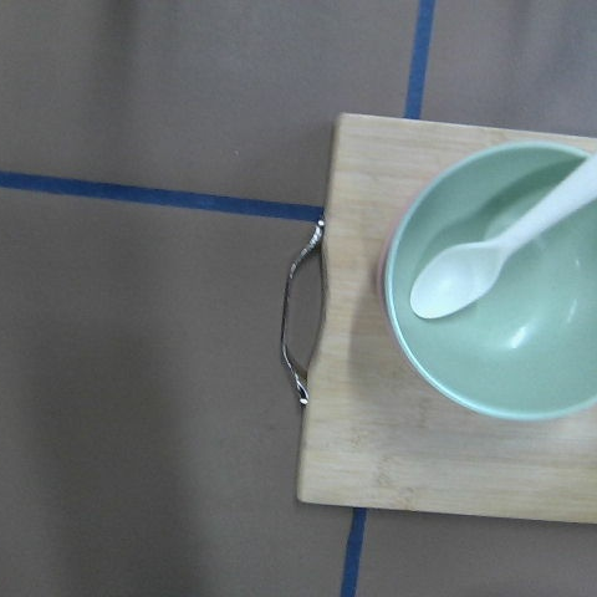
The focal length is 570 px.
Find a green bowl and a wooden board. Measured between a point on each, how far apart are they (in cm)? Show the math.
Green bowl: at (562, 330), depth ≈ 31.4 cm
Wooden board: at (386, 442), depth ≈ 35.2 cm
Gap across the image ≈ 11.3 cm
Depth gap = 35.2 − 31.4 = 3.8 cm
Total distance = √(gap across the image² + depth gap²) = √(11.3² + 3.8²) = 11.9 cm
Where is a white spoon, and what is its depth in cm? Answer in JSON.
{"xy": [465, 270], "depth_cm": 31.0}
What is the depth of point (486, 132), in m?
0.34
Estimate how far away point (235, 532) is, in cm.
36.5
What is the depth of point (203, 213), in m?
0.35
